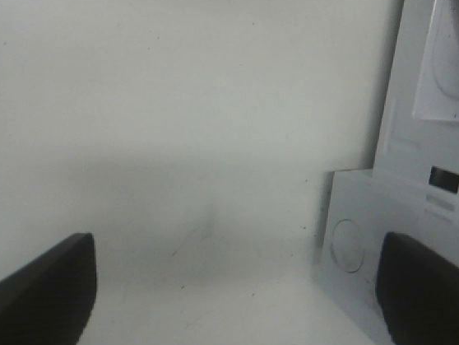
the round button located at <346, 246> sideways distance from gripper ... right 7.9 cm
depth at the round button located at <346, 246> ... 29.2 cm
